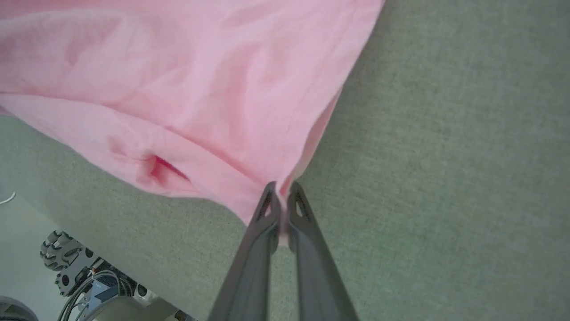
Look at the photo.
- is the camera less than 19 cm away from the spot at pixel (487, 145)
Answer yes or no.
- Yes
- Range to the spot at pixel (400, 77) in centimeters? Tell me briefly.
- 12 cm from the camera.
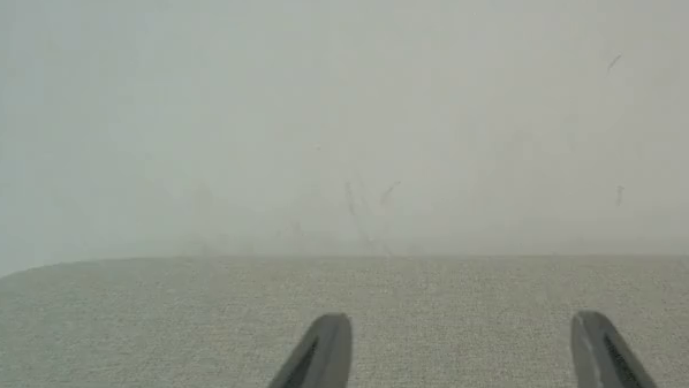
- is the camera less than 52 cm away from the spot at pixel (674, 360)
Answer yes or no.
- Yes
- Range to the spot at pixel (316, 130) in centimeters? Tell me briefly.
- 55 cm from the camera.
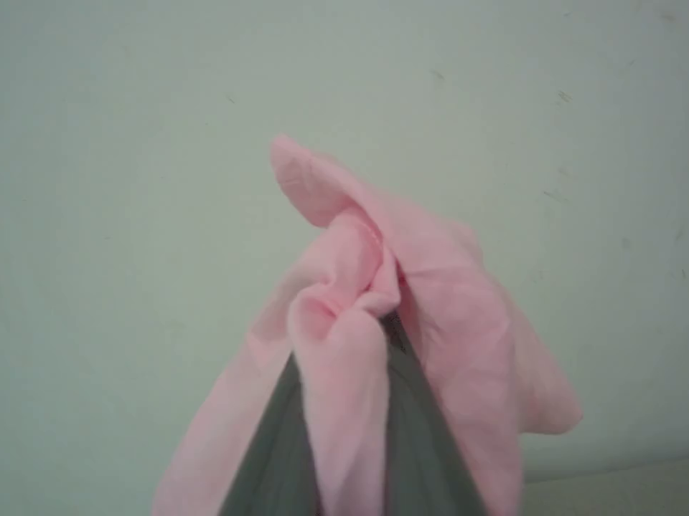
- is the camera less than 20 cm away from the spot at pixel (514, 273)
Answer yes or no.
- No
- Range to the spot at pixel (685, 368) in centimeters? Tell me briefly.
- 44 cm from the camera.
